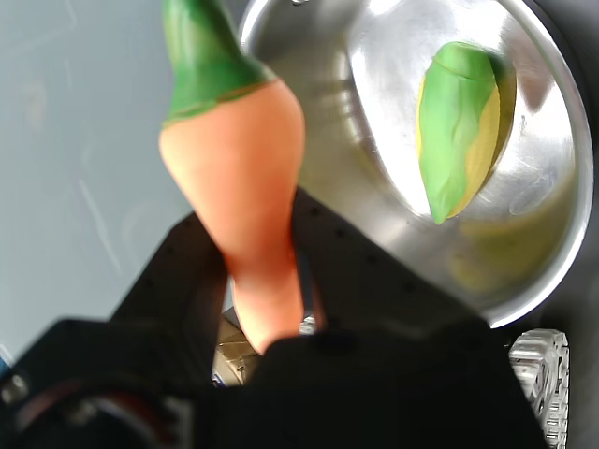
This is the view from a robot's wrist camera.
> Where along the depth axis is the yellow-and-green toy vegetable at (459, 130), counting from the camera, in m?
approx. 0.202m
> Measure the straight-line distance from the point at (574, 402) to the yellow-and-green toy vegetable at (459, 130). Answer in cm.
approx. 28.0cm
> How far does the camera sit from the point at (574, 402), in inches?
approx. 10.1in
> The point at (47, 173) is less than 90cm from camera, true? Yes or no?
yes
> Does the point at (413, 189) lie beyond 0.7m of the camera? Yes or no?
no
